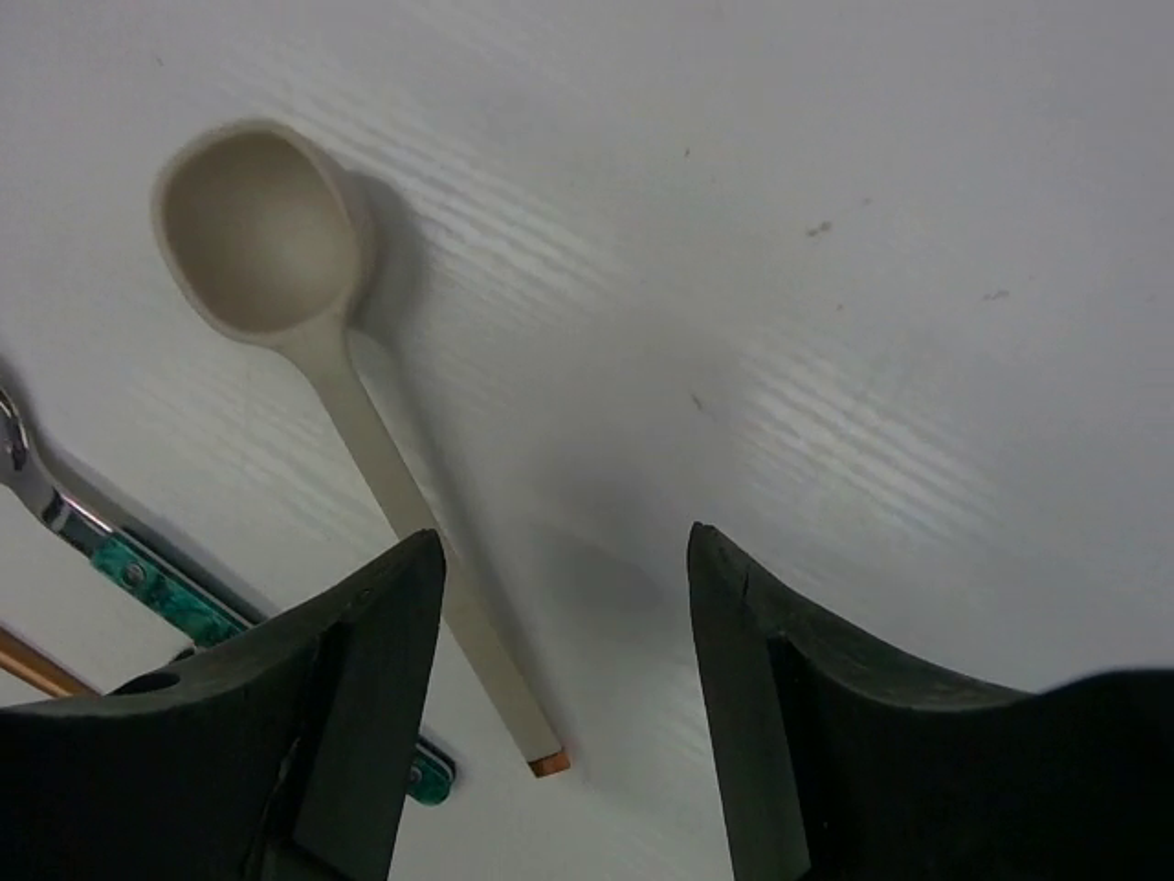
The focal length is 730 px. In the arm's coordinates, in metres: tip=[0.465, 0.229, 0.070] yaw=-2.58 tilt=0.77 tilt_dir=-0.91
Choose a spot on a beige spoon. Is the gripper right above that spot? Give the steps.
Beige spoon: at (263, 224)
Where the gripper would land: (585, 502)
Error right in the picture ~ -0.073 m
Error up in the picture ~ 0.070 m
Picture right, in the arm's axes = (cos(yaw), sin(yaw)) = (cos(-2.58), sin(-2.58)) = (-0.846, -0.533)
Picture up, in the arm's axes = (-sin(yaw), cos(yaw)) = (0.533, -0.846)
Move = error right * picture right + error up * picture up = -0.073 * (-0.846, -0.533) + 0.070 * (0.533, -0.846) = (0.099, -0.020) m
New position = tip + move = (0.465, 0.229) + (0.099, -0.020) = (0.564, 0.209) m
Distance to move = sqrt(0.099**2 + (-0.020)**2) = 0.101 m
Lined up (within 0.02 m)? 0.101 >= 0.02, so no
